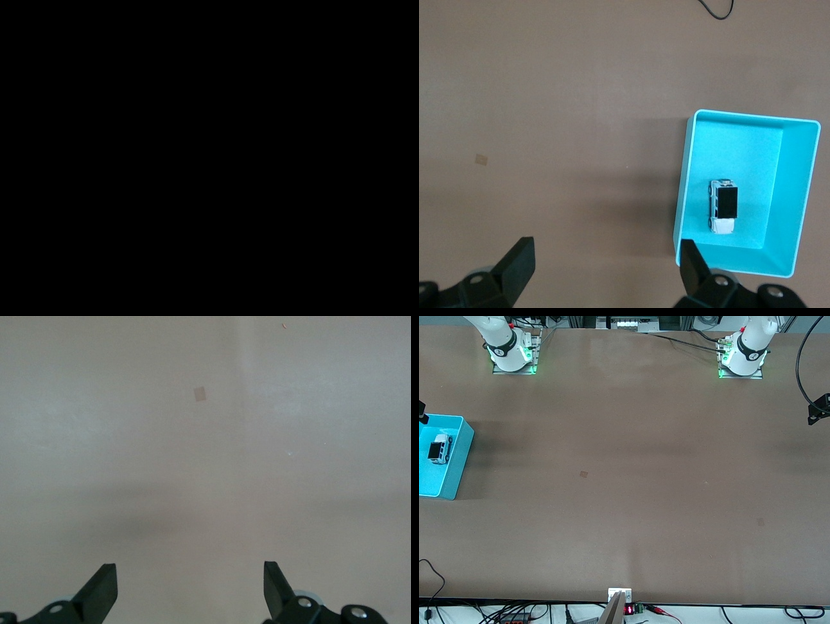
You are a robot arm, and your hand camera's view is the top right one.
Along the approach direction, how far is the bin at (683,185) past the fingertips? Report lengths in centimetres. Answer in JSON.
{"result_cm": 35.1}

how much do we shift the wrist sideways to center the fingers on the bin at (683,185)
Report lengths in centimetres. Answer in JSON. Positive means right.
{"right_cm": 13.5}

